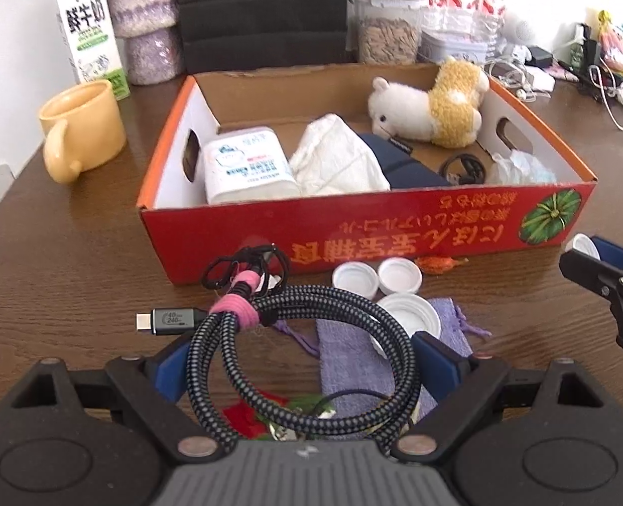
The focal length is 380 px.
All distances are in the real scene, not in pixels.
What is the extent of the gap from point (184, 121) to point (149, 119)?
185 millimetres

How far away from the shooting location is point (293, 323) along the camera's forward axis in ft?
0.757

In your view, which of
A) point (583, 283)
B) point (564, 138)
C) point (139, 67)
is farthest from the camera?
point (139, 67)

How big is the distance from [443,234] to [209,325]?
0.170m

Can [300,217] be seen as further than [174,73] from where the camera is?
No

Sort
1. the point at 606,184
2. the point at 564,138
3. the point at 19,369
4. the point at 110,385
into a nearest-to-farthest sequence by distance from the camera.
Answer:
1. the point at 110,385
2. the point at 19,369
3. the point at 606,184
4. the point at 564,138

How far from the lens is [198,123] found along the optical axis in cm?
33.6

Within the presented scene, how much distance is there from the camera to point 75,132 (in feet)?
1.053

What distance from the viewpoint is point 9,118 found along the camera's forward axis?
0.605 m

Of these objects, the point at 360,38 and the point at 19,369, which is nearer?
the point at 19,369

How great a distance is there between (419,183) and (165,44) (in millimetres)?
476

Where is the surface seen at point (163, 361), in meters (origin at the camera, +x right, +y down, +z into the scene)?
(-0.047, 0.035, 0.109)

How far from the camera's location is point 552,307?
0.234 m

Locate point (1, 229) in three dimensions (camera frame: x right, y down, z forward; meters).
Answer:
(-0.334, -0.023, 0.301)

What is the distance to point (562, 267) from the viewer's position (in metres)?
0.188

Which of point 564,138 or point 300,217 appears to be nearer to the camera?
point 300,217

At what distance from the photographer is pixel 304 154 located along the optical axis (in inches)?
12.14

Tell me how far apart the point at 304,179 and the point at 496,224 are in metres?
0.153

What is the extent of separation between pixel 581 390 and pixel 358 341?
0.150 meters

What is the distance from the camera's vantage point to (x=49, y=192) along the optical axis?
1.111 feet

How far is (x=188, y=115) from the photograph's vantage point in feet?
1.017

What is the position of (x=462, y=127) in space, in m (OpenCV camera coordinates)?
(0.148, -0.121, 0.330)

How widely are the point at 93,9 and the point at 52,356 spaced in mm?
472
